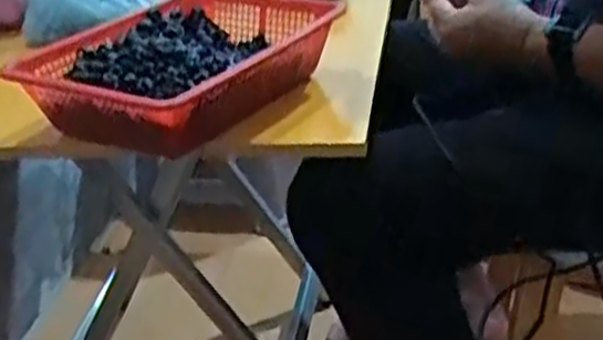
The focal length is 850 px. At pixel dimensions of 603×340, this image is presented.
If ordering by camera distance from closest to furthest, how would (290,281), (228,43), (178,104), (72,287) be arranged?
(178,104), (228,43), (290,281), (72,287)

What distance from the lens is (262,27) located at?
1.02 m

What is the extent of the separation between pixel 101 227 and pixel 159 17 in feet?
2.56

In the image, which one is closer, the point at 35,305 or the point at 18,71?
the point at 18,71

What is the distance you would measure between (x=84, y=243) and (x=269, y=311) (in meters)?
0.43

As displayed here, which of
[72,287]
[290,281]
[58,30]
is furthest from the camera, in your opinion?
[72,287]

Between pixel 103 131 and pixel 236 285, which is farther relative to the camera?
pixel 236 285

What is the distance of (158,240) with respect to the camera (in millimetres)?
1088

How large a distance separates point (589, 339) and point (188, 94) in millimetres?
827

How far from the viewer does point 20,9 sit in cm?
122.5

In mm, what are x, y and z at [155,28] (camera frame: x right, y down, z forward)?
(-160, -155, 938)

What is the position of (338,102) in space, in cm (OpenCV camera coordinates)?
(4.6, -8.4, 105.6)

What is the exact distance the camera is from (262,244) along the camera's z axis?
1.44 meters

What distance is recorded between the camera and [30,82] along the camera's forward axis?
2.642 ft

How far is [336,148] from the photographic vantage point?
800 mm

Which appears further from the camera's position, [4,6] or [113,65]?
[4,6]

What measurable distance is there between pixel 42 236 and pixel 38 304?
122mm

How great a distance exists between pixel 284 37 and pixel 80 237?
81.0 centimetres

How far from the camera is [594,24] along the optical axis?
0.76 m

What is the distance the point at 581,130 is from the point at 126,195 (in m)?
0.54

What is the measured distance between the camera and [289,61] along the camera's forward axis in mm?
839

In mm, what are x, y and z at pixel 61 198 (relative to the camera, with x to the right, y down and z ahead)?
(-447, 54, 1593)

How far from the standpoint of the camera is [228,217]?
5.263 ft
